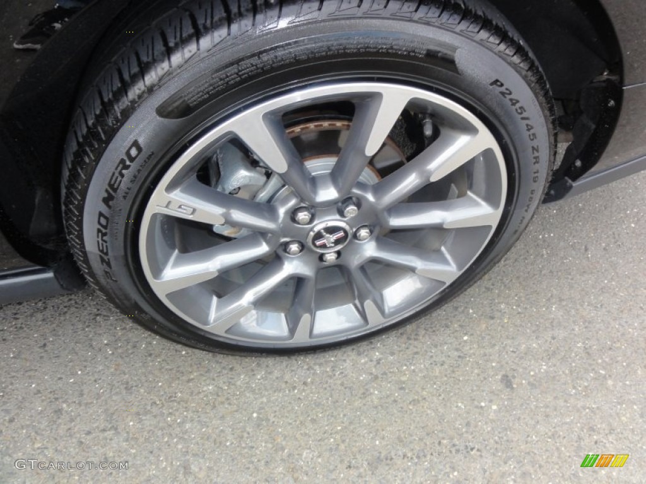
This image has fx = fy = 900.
farther item, the wheel center cap vs the tire sidewall	the wheel center cap
bigger in real life the chrome wheel lip or the wheel spoke at (x=217, y=208)	the chrome wheel lip
the wheel center cap major axis length	0.07 m
